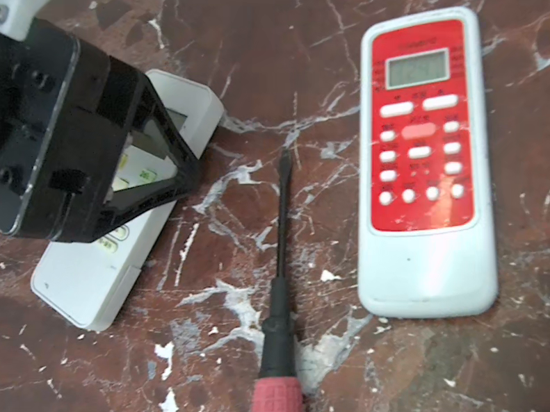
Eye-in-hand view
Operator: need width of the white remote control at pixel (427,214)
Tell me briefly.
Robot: I'd estimate 5.3 cm.
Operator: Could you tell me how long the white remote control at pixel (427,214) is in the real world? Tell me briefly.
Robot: close to 13.2 cm
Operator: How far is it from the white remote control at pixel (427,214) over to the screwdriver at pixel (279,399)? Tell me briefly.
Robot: I get 9.1 cm.
